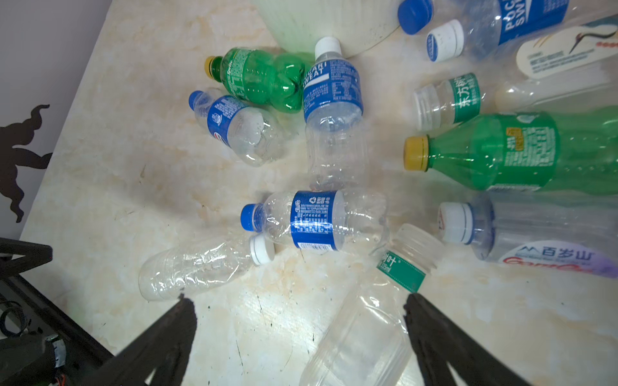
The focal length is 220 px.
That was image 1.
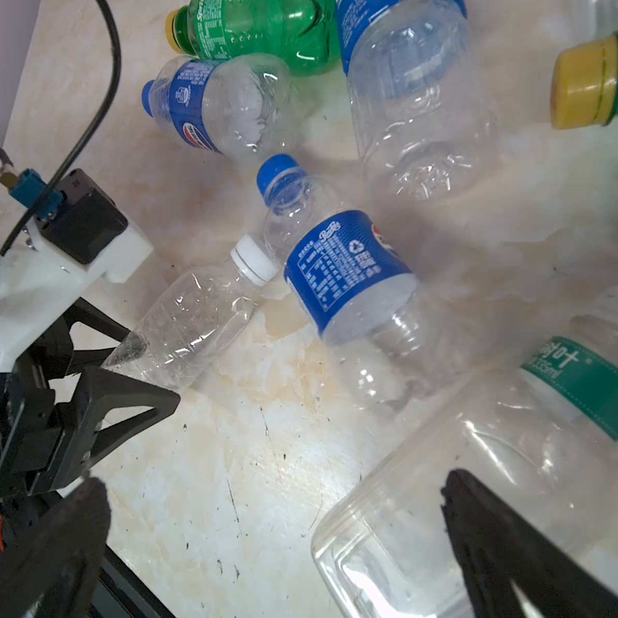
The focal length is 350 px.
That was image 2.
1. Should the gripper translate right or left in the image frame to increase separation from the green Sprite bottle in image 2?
Right
